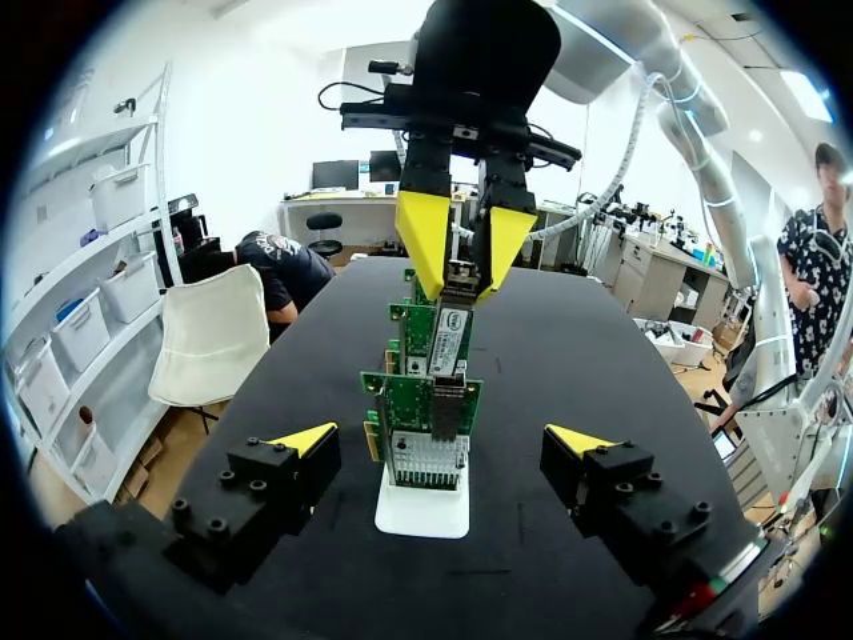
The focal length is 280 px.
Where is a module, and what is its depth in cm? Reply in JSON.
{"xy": [419, 427], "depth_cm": 16.6}
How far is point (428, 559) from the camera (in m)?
0.170
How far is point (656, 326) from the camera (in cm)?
160.4
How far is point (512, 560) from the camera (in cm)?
16.8
